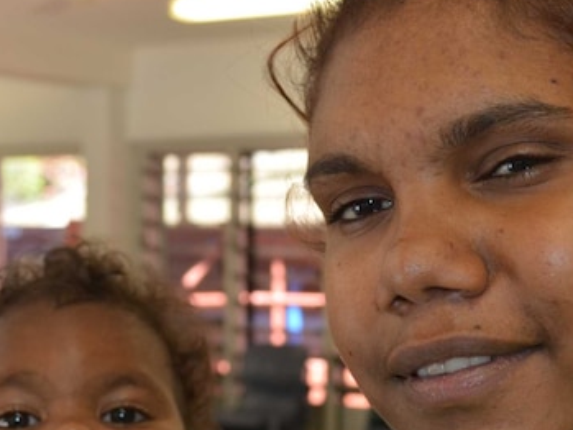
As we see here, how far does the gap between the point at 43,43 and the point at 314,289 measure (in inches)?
88.2

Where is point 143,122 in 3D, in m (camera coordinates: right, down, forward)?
(-0.94, -0.61, 8.43)

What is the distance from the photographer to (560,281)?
0.78 m

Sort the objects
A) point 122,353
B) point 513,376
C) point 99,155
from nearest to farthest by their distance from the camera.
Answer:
point 513,376
point 122,353
point 99,155

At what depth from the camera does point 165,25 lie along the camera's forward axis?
761 centimetres

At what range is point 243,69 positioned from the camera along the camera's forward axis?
7956 millimetres

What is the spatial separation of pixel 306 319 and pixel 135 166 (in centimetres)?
160

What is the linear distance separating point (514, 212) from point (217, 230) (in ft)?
24.5

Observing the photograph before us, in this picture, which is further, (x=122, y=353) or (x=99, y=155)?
(x=99, y=155)

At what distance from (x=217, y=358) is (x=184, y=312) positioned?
6.14 m

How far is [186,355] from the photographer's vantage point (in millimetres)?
1756

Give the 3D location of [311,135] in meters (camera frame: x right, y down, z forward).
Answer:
(0.02, -0.06, 0.96)

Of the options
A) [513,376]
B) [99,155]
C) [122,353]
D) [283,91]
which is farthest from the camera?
[99,155]

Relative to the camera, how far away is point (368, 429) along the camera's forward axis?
674 cm

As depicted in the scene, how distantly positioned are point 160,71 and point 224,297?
1.55 metres

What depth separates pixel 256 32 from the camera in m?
7.14

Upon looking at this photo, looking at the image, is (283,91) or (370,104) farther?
(283,91)

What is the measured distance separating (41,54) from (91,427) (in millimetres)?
6507

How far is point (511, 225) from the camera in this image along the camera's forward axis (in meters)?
0.80

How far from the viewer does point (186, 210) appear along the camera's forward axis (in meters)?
8.41

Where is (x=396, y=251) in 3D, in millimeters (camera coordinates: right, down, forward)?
(72, 24, 823)

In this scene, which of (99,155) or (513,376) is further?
(99,155)

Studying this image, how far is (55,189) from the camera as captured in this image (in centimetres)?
893
